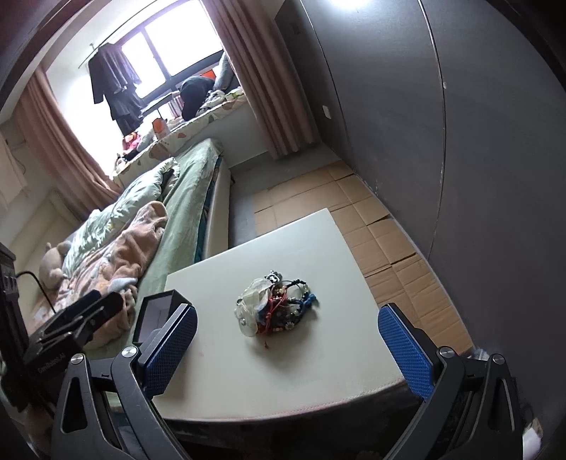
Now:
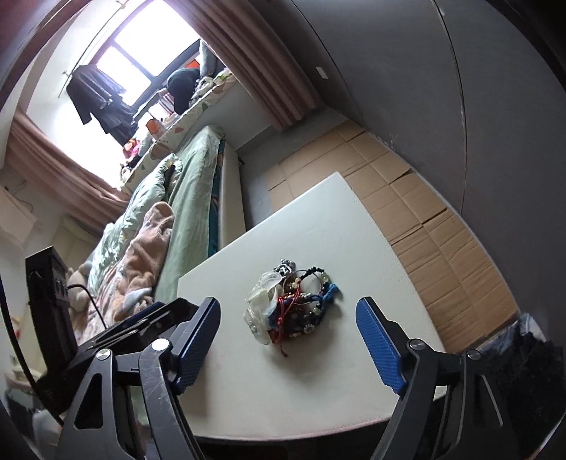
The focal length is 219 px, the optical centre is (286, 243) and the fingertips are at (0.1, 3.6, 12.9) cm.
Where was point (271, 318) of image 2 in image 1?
[260, 313]
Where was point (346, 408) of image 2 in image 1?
[317, 391]
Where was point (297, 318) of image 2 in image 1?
[280, 316]
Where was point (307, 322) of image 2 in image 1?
[288, 320]
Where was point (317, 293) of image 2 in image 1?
[298, 299]
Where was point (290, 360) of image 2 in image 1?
[270, 351]
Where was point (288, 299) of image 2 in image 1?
[276, 300]
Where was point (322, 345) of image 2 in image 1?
[299, 340]
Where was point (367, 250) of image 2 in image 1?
[345, 274]
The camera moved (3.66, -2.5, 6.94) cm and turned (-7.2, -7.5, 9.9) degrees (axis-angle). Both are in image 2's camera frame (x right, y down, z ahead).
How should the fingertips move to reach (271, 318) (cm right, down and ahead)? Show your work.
In image 1: (260, 313)
Lens distortion: small
Without the rotation = (260, 313) rotated by (7.2, 7.5, -9.9) degrees = (299, 284)
Shift in y = 284 − 318 = -34 px
Pixels from centre = 284 − 243 = 41 px
Depth = (focal length × move down − pixels from centre × move ahead) / shift = (219 × (-2.5) − 41 × 6.94) / (-34) = (-547.5 − 284.54) / (-34) = -832.04 / (-34) = 24.5 cm
Right of the camera ≈ -1.7 cm
Down from the camera ≈ 8.8 cm
From the fingertips = (right, down, depth) − fingertips = (-1.7, 8.8, 24.5) − (0.1, 3.6, 12.9) = (-1.8, 5.2, 11.6) cm
Between the fingers? no
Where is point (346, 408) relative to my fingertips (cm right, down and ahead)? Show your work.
In image 1: (317, 391)
Lens distortion: too large to triangulate
Depth by eye ≈ 17.5 cm
Right of the camera ≈ 6.4 cm
Down from the camera ≈ 17.4 cm
From the fingertips = (right, down, depth) − fingertips = (6.4, 17.4, 17.5) − (0.1, 3.6, 12.9) = (6.3, 13.8, 4.6) cm
Between the fingers? no
